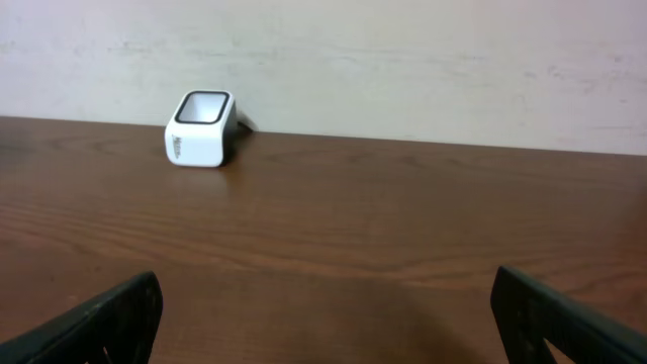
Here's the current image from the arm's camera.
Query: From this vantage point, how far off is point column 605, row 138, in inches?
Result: 22.2in
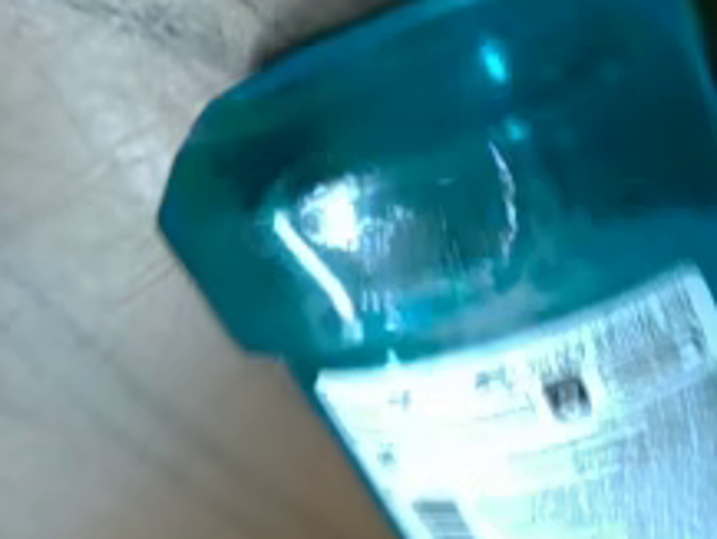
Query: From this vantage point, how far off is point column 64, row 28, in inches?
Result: 6.5in
